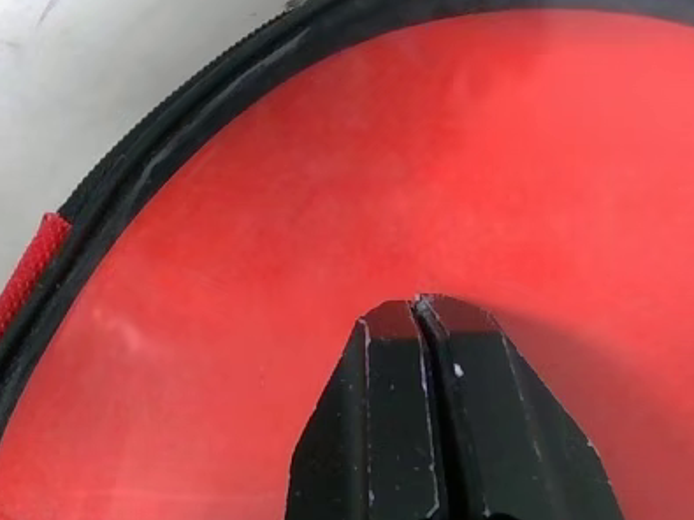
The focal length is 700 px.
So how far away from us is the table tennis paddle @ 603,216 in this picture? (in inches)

I'd say 4.3 in.

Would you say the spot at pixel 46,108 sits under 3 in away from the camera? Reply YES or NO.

NO.

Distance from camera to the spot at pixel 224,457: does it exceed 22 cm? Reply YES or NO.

NO.

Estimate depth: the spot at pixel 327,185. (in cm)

11.7 cm, roughly.

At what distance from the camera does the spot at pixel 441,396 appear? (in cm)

Its depth is about 7.4 cm.

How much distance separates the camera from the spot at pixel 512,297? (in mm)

107 mm.

